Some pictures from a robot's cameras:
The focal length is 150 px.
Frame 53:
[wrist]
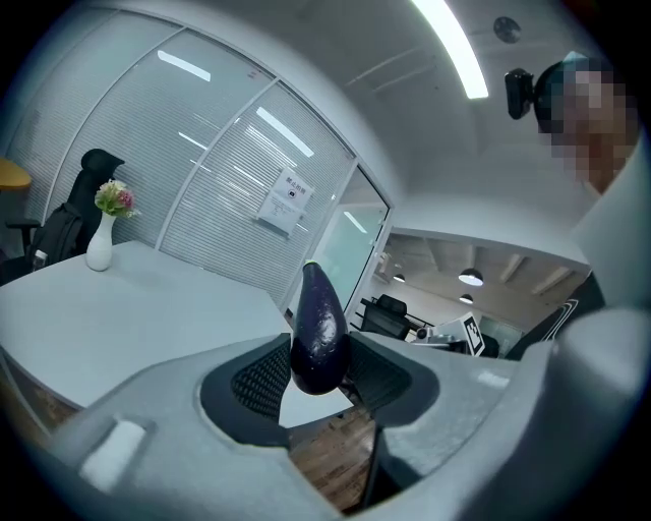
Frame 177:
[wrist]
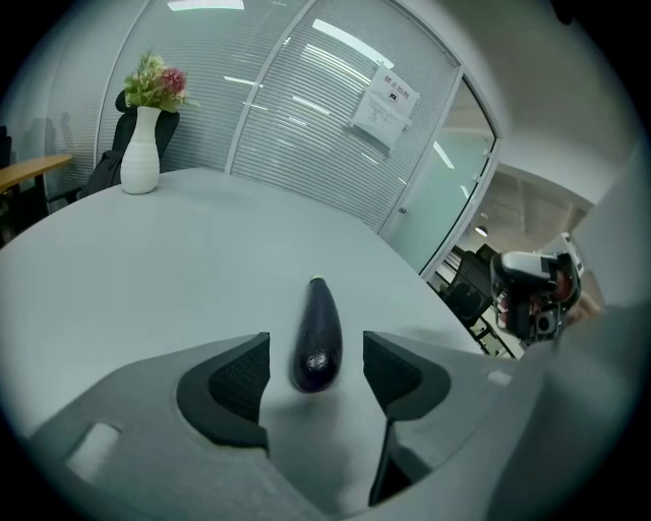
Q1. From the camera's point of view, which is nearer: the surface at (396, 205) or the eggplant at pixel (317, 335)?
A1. The eggplant at pixel (317, 335)

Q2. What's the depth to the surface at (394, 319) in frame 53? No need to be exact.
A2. Around 5ft

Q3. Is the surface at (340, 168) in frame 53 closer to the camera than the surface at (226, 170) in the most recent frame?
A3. No

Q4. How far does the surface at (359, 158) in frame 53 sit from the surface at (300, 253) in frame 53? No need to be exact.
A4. Around 4ft

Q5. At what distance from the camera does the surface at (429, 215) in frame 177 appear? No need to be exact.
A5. Around 5ft

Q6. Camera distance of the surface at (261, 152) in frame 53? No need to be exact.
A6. Around 3ft

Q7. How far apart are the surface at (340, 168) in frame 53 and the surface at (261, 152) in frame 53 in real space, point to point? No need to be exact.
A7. Around 3ft

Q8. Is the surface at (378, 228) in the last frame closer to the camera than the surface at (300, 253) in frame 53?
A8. Yes

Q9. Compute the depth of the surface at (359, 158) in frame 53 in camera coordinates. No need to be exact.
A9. Around 5ft

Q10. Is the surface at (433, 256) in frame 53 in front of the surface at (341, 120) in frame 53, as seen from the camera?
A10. No

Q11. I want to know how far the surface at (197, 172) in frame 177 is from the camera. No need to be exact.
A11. Around 2ft

